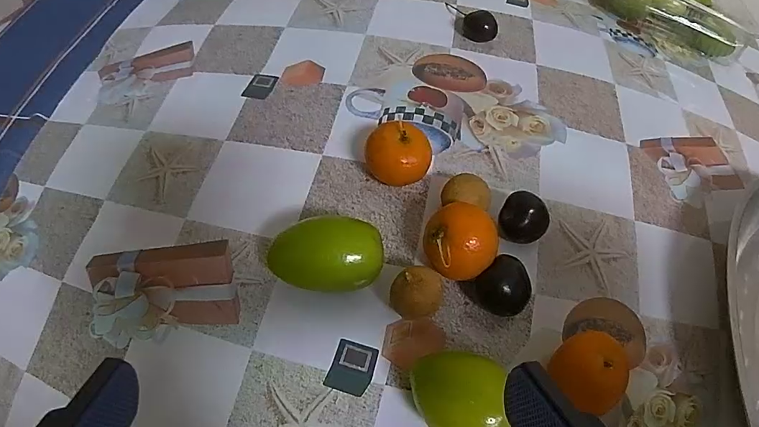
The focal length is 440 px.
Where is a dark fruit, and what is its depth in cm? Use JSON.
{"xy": [523, 221], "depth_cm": 20.8}
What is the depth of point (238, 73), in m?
0.312
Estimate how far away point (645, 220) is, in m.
0.217
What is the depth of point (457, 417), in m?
0.156
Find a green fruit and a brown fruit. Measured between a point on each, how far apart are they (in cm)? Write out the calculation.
Green fruit: at (323, 253), depth ≈ 19.9 cm
Brown fruit: at (415, 292), depth ≈ 19.6 cm
Difference in the image plane ≈ 4.5 cm
Depth difference = 19.9 − 19.6 = 0.3 cm
Total distance = √(difference in the image plane² + depth difference²) = √(4.5² + 0.3²) = 4.5 cm
